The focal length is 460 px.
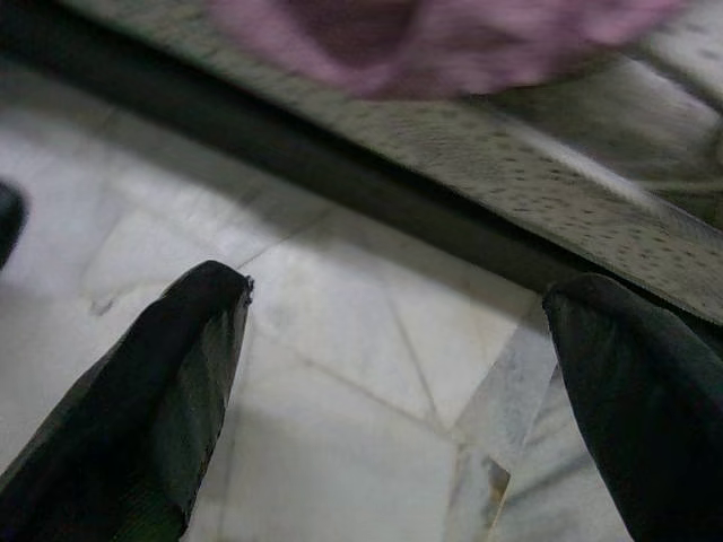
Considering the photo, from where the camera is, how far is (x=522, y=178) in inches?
12.86

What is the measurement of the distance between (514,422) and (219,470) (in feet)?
1.360

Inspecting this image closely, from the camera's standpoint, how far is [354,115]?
31.1cm

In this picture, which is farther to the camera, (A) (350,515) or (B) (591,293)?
(A) (350,515)

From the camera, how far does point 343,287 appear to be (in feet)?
2.043

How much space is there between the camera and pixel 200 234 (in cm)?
57.9

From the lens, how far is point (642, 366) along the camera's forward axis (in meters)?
0.070

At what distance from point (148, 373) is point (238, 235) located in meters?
0.549

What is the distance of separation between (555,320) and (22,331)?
0.634 metres

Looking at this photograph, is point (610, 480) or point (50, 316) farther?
point (50, 316)

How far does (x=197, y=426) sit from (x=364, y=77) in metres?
0.189

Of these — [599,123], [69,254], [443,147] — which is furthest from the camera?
[69,254]

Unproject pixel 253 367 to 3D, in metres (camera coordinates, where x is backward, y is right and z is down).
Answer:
(-0.600, -0.139, 0.130)

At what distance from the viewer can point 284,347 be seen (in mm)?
609

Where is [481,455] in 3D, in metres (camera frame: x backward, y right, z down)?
(-0.664, 0.174, 0.271)

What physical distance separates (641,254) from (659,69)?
0.611 feet

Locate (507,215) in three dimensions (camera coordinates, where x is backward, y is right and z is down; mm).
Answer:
(-401, 128, -45)

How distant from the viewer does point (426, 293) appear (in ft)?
2.128

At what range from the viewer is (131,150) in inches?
22.02

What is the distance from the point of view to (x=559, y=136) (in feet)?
0.912

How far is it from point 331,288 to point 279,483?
0.263 metres

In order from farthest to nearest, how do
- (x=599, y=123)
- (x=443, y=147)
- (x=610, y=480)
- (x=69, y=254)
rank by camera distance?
(x=69, y=254) → (x=443, y=147) → (x=599, y=123) → (x=610, y=480)

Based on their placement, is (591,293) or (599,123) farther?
(599,123)
